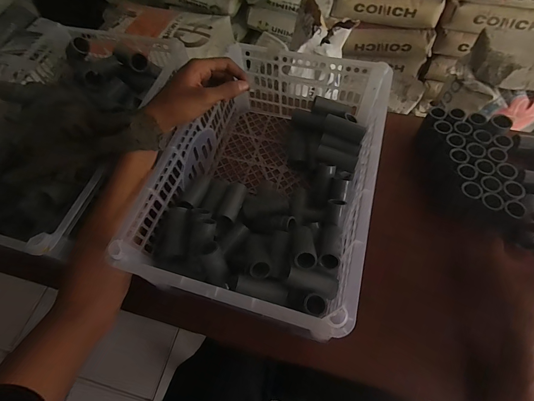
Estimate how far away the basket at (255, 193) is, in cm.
44.7
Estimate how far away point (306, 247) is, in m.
0.382
